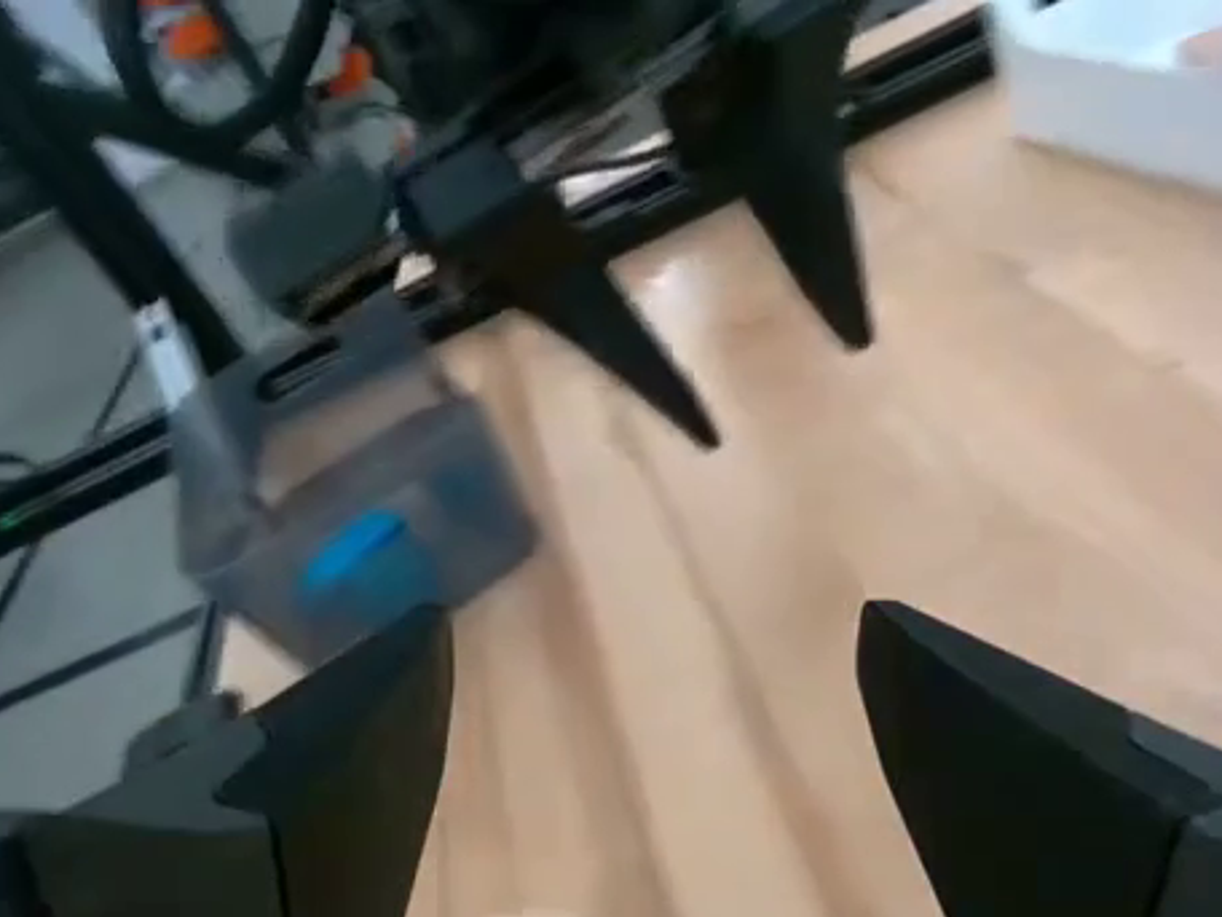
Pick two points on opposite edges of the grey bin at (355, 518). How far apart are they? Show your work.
Actual size ≈ 13.5 cm
Edges: (182, 559), (487, 420)
Apparent size = √((487 − 182)² + (559 − 420)²) = 335 px
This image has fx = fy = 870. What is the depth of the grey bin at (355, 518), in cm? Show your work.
Depth = focal length × actual size / apparent size = 870 × 13.5 / 335 = 35.1 cm
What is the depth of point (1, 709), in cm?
210.6
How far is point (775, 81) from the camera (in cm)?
18.8
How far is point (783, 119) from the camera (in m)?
0.19
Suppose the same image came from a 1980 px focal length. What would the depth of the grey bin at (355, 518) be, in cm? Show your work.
Depth = focal length × actual size / apparent size = 1980 × 13.5 / 335 = 79.8 cm
